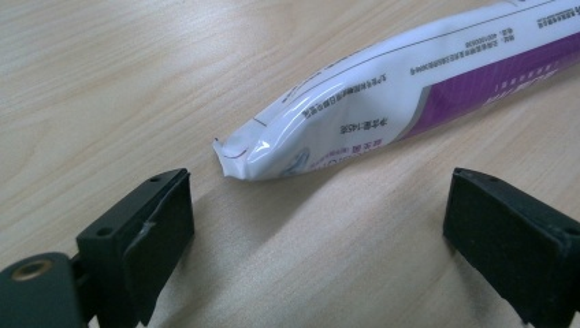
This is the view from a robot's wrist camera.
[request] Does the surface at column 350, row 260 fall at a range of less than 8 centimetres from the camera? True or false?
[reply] False.
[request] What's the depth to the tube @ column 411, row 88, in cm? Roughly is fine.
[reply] 10 centimetres.
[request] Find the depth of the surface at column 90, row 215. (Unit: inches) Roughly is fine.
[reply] 4 inches.
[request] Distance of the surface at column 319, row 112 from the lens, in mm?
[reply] 89 millimetres.
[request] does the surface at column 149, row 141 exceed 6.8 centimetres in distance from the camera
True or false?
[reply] True.
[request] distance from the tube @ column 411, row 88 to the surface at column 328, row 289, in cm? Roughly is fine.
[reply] 7 centimetres.
